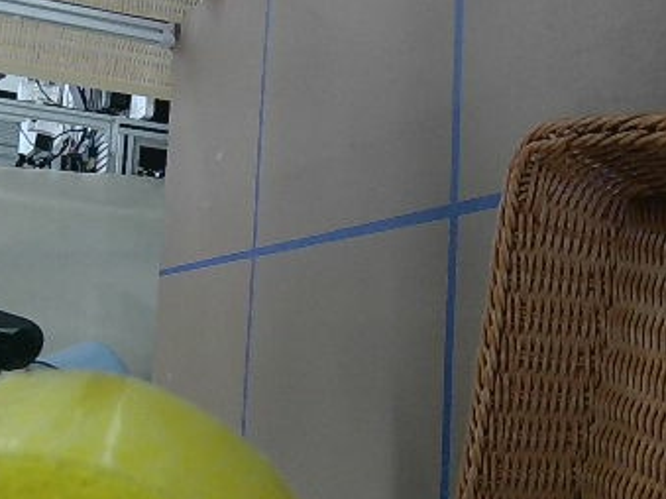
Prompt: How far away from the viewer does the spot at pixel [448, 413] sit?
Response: Approximately 67.7 centimeters.

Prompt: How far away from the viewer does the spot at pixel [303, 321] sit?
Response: Approximately 91.4 centimeters.

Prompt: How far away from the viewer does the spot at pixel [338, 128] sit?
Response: Approximately 88.2 centimeters.

